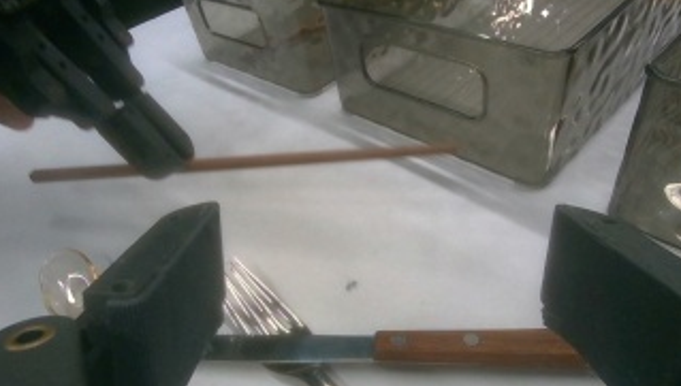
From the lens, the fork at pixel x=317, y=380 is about 7.0 inches away.
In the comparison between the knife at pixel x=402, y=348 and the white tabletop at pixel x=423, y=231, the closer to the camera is the knife.
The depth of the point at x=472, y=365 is 7.0 inches.
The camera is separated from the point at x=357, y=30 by 10.4 inches.
